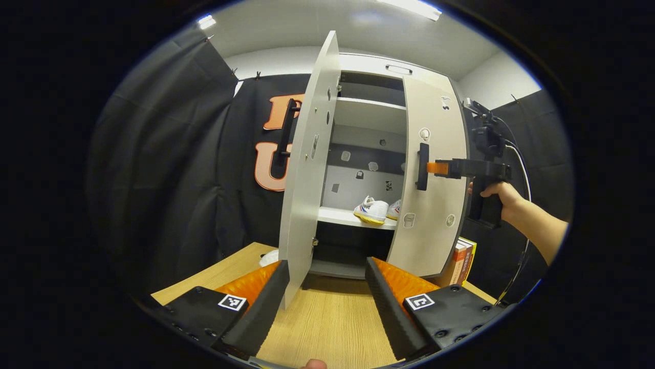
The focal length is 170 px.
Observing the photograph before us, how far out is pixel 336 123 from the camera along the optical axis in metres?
0.70

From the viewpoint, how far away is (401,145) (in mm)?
698

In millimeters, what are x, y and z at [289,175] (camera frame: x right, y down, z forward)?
(-51, -20, 225)

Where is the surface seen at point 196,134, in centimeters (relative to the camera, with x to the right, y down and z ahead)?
(-69.7, -32.6, 63.2)

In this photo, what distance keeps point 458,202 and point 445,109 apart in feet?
1.21

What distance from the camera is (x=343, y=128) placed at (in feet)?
2.29

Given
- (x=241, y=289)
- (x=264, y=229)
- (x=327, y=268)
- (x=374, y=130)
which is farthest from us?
(x=264, y=229)

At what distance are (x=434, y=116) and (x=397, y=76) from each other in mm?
250

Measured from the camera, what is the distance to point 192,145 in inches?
24.32

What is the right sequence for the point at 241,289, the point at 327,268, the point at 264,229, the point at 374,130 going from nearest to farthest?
1. the point at 241,289
2. the point at 327,268
3. the point at 374,130
4. the point at 264,229

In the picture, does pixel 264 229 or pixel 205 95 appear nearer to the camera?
pixel 205 95

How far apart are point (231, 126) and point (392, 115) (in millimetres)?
927

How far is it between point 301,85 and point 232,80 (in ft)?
1.72

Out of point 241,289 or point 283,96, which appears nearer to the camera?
point 241,289

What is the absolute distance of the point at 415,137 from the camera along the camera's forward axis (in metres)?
0.41

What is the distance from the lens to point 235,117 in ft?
2.83

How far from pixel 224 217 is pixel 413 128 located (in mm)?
1114

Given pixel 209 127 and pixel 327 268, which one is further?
pixel 209 127

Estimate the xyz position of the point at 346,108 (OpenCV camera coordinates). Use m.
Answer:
(0.078, -0.337, 0.549)

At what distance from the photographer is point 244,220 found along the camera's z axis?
98.8cm

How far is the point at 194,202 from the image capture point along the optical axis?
0.67 metres

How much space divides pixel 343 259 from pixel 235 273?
0.43m

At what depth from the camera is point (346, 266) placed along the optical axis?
20.38 inches
